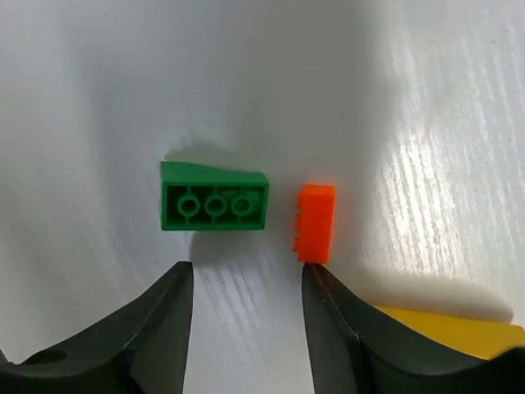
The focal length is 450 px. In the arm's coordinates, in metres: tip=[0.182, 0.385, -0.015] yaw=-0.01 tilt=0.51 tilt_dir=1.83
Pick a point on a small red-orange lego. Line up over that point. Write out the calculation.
Small red-orange lego: pixel (315, 224)
Going straight down, the gripper lands at: (248, 266)
Gap right in the image ≈ 0.022 m
Gap up in the image ≈ 0.018 m
Image right, in the arm's axes = (cos(yaw), sin(yaw)) = (cos(-0.01), sin(-0.01)) = (1.000, -0.010)
Image up, in the arm's axes = (-sin(yaw), cos(yaw)) = (0.010, 1.000)
Move = gap right × image right + gap up × image up = 0.022 × (1.000, -0.010) + 0.018 × (0.010, 1.000) = (0.022, 0.018) m
Target = tip + move = (0.182, 0.385) + (0.022, 0.018) = (0.204, 0.403) m
Distance to move = √(0.022² + 0.018²) = 0.028 m
Already lined up (within 0.02 m)? 0.028 ≥ 0.02, so no
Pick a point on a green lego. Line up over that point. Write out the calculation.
Green lego: pixel (215, 198)
Going straight down, the gripper lands at: (248, 266)
Gap right in the image ≈ -0.008 m
Gap up in the image ≈ 0.029 m
Image right, in the arm's axes = (cos(yaw), sin(yaw)) = (cos(-0.01), sin(-0.01)) = (1.000, -0.010)
Image up, in the arm's axes = (-sin(yaw), cos(yaw)) = (0.010, 1.000)
Move = gap right × image right + gap up × image up = -0.008 × (1.000, -0.010) + 0.029 × (0.010, 1.000) = (-0.008, 0.029) m
Target = tip + move = (0.182, 0.385) + (-0.008, 0.029) = (0.174, 0.414) m
Distance to move = √((-0.008)² + 0.029²) = 0.030 m
Already lined up (within 0.02 m)? 0.030 ≥ 0.02, so no
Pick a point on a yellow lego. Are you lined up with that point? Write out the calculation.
Yellow lego: pixel (456, 327)
Going straight down, the gripper lands at: (248, 266)
Gap right in the image ≈ 0.068 m
Gap up in the image ≈ -0.013 m
Image right, in the arm's axes = (cos(yaw), sin(yaw)) = (cos(-0.01), sin(-0.01)) = (1.000, -0.010)
Image up, in the arm's axes = (-sin(yaw), cos(yaw)) = (0.010, 1.000)
Move = gap right × image right + gap up × image up = 0.068 × (1.000, -0.010) + (-0.013) × (0.010, 1.000) = (0.068, -0.014) m
Target = tip + move = (0.182, 0.385) + (0.068, -0.014) = (0.250, 0.371) m
Distance to move = √(0.068² + (-0.014)²) = 0.069 m
Lined up (within 0.02 m)? 0.069 ≥ 0.02, so no
